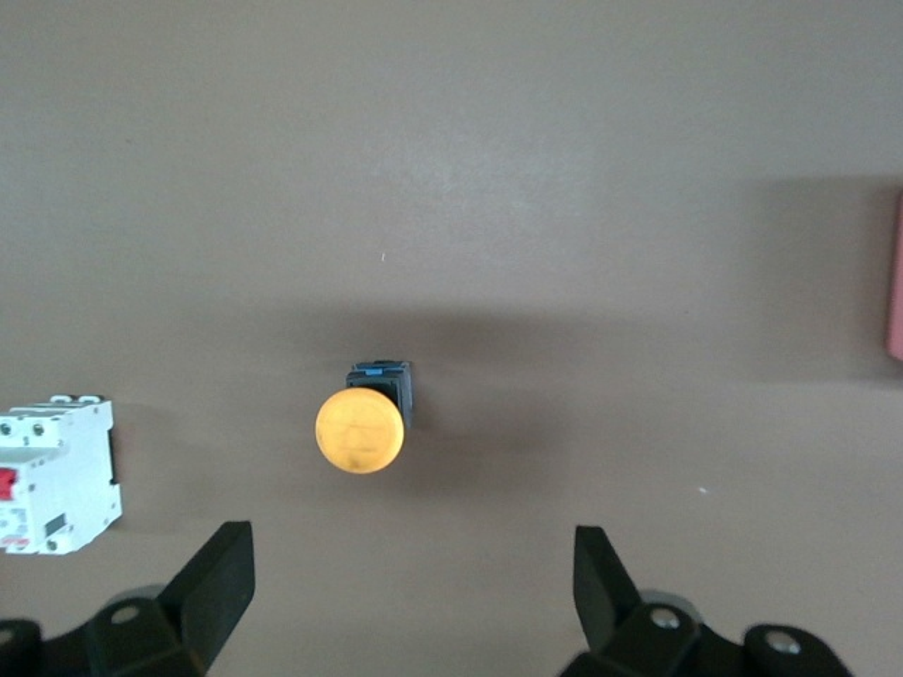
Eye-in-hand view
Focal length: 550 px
- From the camera's view, to catch the yellow button at pixel [359, 422] before it topples sideways into the red button at pixel [7, 476], put the support on its left or right side?
= left
- If paper is unrolled rightward across the image from beyond both, which of the red button at pixel [7, 476] or the yellow button at pixel [359, 422] vanishes under it second?
= the yellow button
